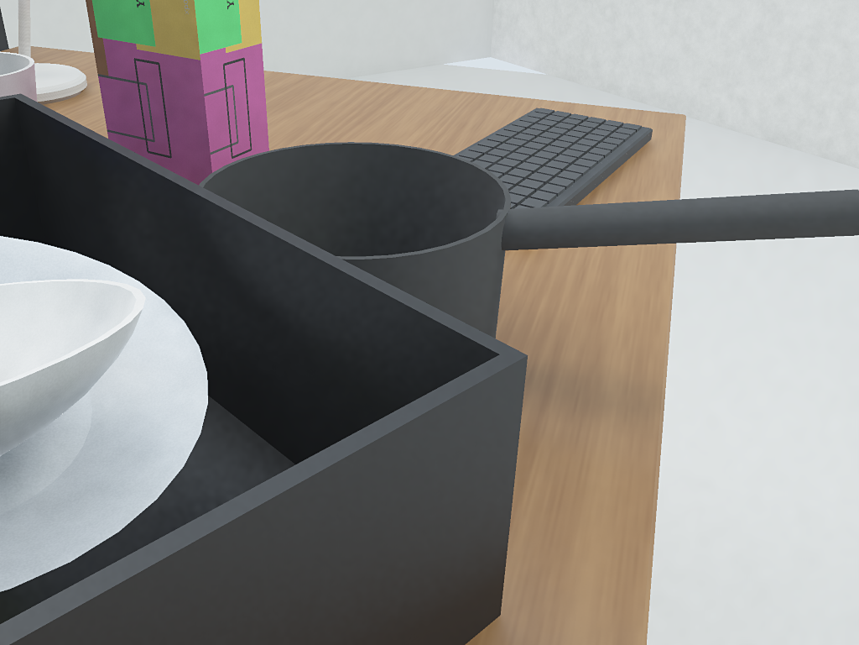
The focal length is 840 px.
distance camera to the point at (778, 227) (cm):
39.6
depth offset the point at (625, 236) relative to the point at (39, 540) (cm):
15.0
the point at (625, 236) / the point at (778, 227) distance (cm):
7.1
shallower of the point at (225, 323) and the point at (726, 133):
point at (225, 323)
the point at (752, 187)-the point at (623, 105) closer to camera:
point at (752, 187)
the point at (225, 323) to the point at (726, 133) dist (cm):
384.8
line length the point at (623, 105) to the point at (39, 540) (cm):
426.6
